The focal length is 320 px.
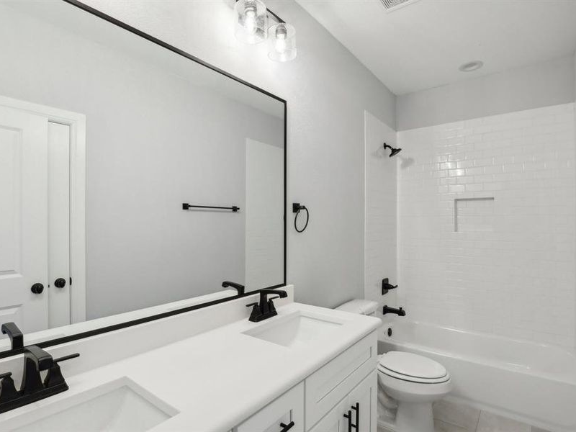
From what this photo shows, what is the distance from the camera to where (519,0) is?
1856 mm

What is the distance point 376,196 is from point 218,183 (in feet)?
5.83

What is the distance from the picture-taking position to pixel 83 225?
987mm

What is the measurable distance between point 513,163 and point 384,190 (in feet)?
3.61

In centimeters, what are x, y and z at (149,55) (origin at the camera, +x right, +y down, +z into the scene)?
(-51, -59, 118)

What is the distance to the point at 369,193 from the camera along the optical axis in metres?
2.67

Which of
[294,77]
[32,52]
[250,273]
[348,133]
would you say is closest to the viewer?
[32,52]

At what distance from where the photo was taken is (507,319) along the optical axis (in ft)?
8.75

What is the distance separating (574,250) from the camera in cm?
242

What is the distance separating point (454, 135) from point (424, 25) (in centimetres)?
119

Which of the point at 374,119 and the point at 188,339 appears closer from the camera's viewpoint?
the point at 188,339

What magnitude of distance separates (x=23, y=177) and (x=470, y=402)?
2.94 meters

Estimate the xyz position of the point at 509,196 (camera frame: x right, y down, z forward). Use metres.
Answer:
(1.93, -0.17, 2.69)

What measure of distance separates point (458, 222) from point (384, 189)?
77cm

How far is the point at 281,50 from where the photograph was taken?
5.21 ft

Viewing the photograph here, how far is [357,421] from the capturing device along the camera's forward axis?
119 centimetres

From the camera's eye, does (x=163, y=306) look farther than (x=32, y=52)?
Yes

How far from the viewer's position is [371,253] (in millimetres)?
2703

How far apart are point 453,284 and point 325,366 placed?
2.37 meters

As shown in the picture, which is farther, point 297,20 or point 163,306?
point 297,20

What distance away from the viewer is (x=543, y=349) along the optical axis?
2.47m

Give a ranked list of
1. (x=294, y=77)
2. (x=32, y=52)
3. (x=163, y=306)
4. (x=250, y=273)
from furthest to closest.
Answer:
(x=294, y=77)
(x=250, y=273)
(x=163, y=306)
(x=32, y=52)

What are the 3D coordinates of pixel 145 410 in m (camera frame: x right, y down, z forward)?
(-0.36, 0.50, 0.82)
